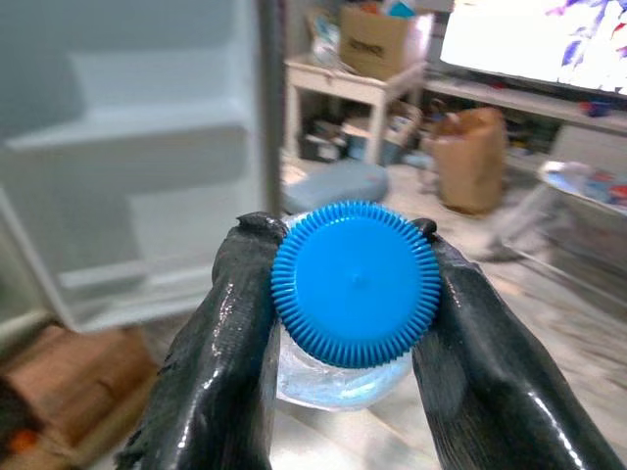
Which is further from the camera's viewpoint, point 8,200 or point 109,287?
point 109,287

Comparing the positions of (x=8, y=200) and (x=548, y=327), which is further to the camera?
(x=548, y=327)

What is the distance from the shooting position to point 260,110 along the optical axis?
0.534 meters

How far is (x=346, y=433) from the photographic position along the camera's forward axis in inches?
33.60

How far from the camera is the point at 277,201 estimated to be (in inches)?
26.52

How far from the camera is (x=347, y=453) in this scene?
0.826 metres

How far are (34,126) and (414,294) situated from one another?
0.608 meters

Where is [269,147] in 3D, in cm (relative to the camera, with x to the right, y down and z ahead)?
(-6.3, -12.7, 59.0)

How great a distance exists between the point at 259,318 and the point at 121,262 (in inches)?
28.34

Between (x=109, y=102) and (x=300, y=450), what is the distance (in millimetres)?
745

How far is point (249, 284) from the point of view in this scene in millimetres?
69

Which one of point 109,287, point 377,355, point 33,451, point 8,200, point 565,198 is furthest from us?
point 565,198

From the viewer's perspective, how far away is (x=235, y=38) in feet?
1.744

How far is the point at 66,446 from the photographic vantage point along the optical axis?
764 mm

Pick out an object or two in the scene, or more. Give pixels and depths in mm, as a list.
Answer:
- plastic bottle [352,293]: 71 mm

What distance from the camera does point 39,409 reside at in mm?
684

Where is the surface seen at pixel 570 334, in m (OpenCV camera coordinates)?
(0.708, 0.279, 1.066)

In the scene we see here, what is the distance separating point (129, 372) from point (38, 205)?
0.426 m
